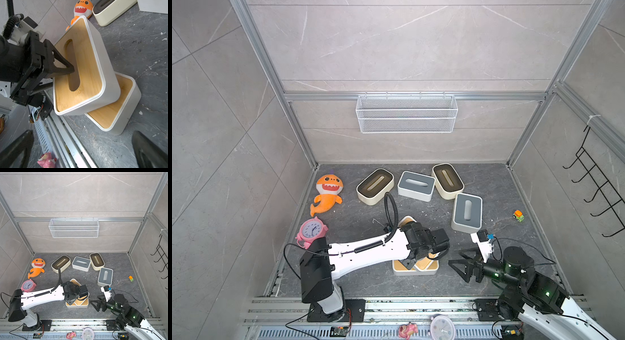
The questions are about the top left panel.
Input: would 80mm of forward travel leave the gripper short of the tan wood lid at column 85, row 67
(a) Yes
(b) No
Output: a
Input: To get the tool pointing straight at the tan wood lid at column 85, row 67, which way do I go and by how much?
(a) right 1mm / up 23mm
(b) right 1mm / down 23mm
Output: a
